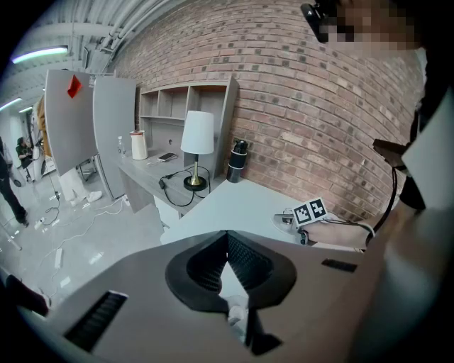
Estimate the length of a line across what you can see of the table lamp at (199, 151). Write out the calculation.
Physical size ~ 13.0 cm
Endpoints: (182, 150), (211, 152)
Size in the image = sqrt((211 - 182)**2 + (152 - 150)**2) = 29 px
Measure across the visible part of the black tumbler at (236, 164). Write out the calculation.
Physical size ~ 25.4 cm
Endpoints: (232, 182), (242, 140)
Size in the image = sqrt((242 - 232)**2 + (182 - 140)**2) = 43 px
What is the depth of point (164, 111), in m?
0.701
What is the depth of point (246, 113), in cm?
57.2
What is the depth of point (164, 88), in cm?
56.1
